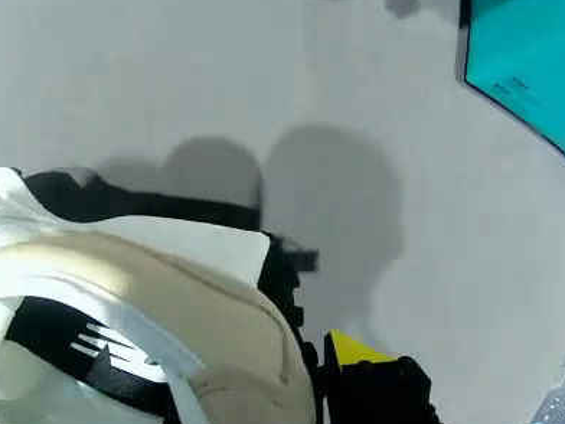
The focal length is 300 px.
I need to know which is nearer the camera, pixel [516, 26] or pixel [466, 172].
Pixel [516, 26] sits closer.
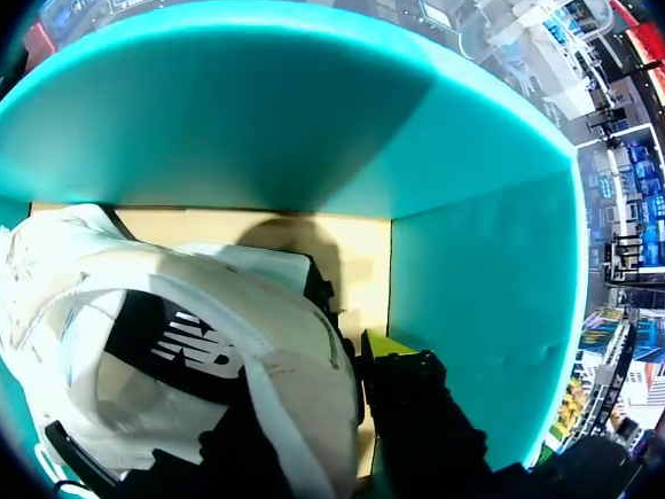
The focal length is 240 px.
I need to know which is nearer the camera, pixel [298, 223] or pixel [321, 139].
Pixel [321, 139] sits closer.
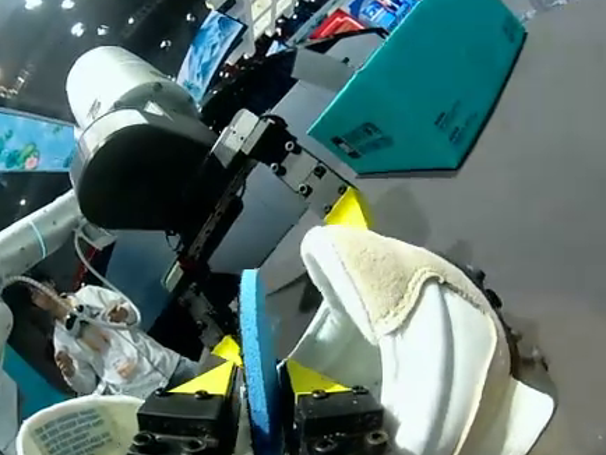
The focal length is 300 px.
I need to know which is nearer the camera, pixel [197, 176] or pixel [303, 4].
Pixel [197, 176] sits closer.
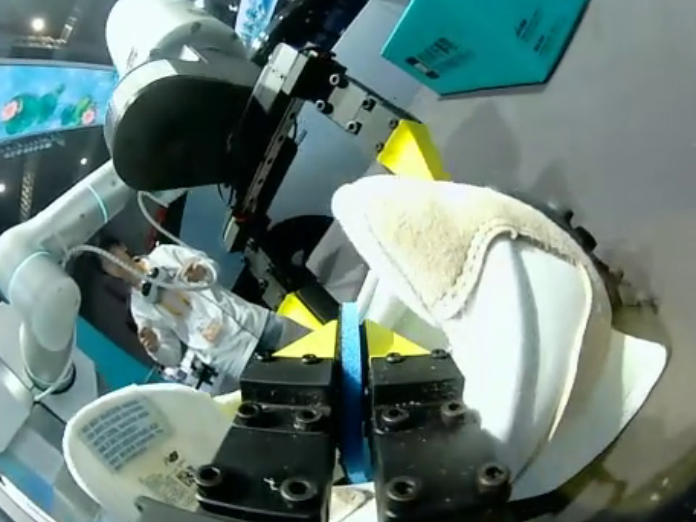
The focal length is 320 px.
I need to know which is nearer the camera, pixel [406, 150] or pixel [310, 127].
Pixel [406, 150] sits closer.
